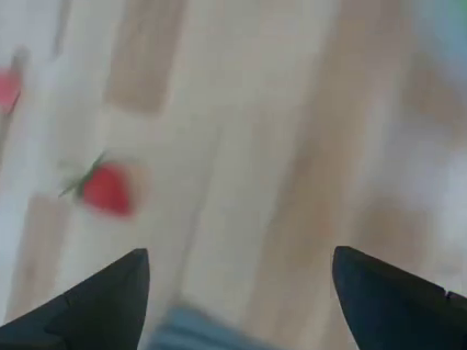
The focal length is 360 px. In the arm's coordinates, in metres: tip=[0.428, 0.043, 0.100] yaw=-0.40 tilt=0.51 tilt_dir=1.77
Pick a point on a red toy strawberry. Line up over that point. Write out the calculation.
Red toy strawberry: at (101, 188)
Spot straight below the gripper: (281, 239)
Offset right in the picture: about -0.105 m
Offset up in the picture: about 0.030 m
Picture right, in the arm's axes = (cos(yaw), sin(yaw)) = (cos(-0.40), sin(-0.40)) = (0.921, -0.389)
Picture up, in the arm's axes = (-sin(yaw), cos(yaw)) = (0.389, 0.921)
Move = offset right * picture right + offset up * picture up = -0.105 * (0.921, -0.389) + 0.030 * (0.389, 0.921) = (-0.085, 0.068) m
Goal = tip + move = (0.428, 0.043) + (-0.085, 0.068) = (0.343, 0.111) m
Length of the move = sqrt((-0.085)^2 + 0.068^2) = 0.109 m
Lined up before moving (within 0.02 m)? 0.109 >= 0.02, so no
